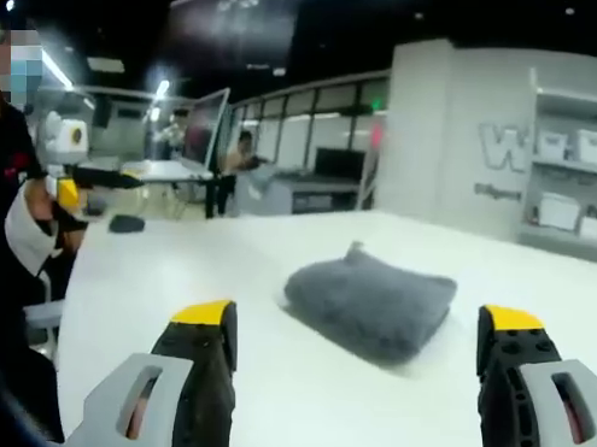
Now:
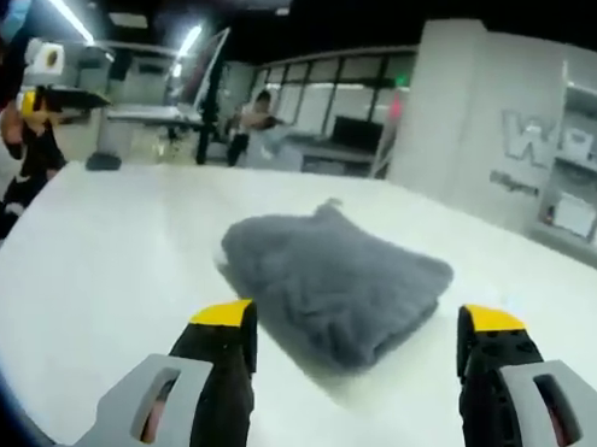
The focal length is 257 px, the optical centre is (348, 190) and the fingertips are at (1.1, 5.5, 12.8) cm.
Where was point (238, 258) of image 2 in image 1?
[305, 300]
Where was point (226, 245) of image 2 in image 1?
[289, 292]
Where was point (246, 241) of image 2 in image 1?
[311, 287]
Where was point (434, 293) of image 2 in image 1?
[445, 303]
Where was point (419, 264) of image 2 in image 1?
[434, 284]
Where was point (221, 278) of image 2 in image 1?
[288, 317]
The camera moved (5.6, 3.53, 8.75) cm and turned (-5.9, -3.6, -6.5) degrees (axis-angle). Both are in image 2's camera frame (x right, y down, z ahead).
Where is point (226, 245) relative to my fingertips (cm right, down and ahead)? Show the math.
Same point in image 1: (289, 292)
Lens distortion: too large to triangulate
Depth ≈ 23.5 cm
Right of the camera ≈ -12.4 cm
Down from the camera ≈ 5.6 cm
From the fingertips = (right, down, depth) - fingertips = (-12.4, 5.6, 23.5) - (1.1, 5.5, 12.8) = (-13.5, 0.1, 10.7) cm
If I closed now, would that point be between the fingertips? no
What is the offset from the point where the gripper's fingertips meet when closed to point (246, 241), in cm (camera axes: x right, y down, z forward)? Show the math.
Same point in image 1: (311, 287)
Lens distortion: small
With the camera's turn undone = (311, 287) rotated by (5.9, 3.6, 6.5) degrees = (319, 254)
Shift in x = 319 - 246 = 73 px
Pixels from centre = 319 - 348 = -29 px
Depth = (focal length * move right - pixels from centre * move ahead) / shift = (257 * 5.6 - (-29) * 8.75) / 73 = (1439.2 - (-253.75)) / 73 = 1692.95 / 73 = 23.2 cm
Right of the camera ≈ -9.9 cm
Down from the camera ≈ 5.0 cm
From the fingertips = (right, down, depth) - fingertips = (-9.9, 5.0, 23.2) - (1.1, 5.5, 12.8) = (-11.0, -0.5, 10.4) cm
If I closed now, would that point be between the fingertips? no
